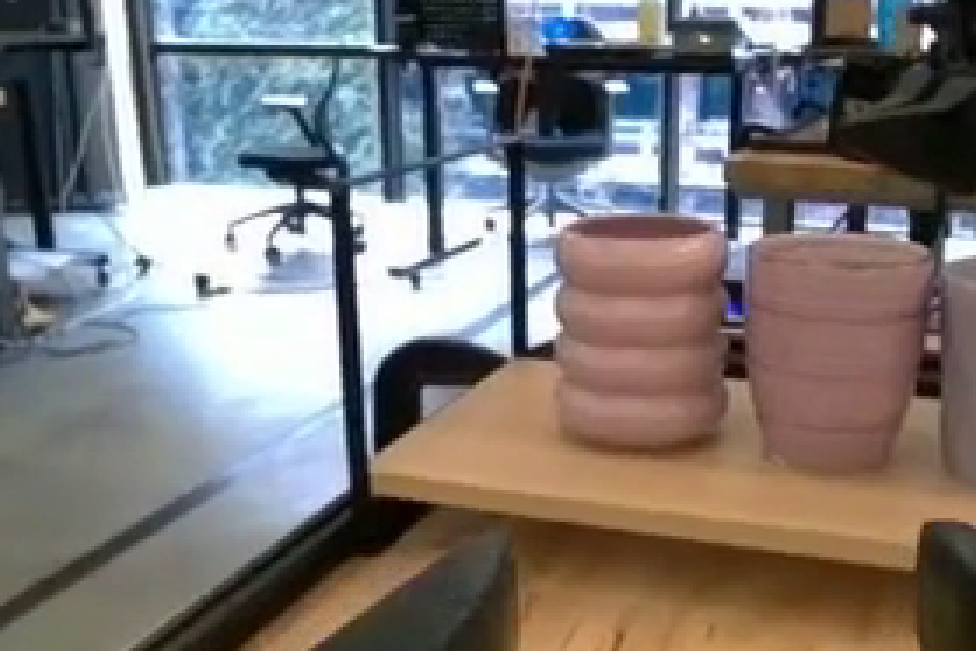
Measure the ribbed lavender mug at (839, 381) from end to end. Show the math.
True size ≈ 11.2 cm
Endpoints: (839, 236), (839, 470)
Apparent size = 470 − 236 = 234 px
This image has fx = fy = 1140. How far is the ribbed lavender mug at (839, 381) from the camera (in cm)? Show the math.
Depth = focal length × true size / apparent size = 1140 × 11.2 / 234 = 54.6 cm
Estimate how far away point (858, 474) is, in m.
0.534
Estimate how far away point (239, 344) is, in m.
3.642
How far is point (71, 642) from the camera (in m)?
1.965
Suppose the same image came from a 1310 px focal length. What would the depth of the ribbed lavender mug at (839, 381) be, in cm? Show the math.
Depth = focal length × true size / apparent size = 1310 × 11.2 / 234 = 62.7 cm
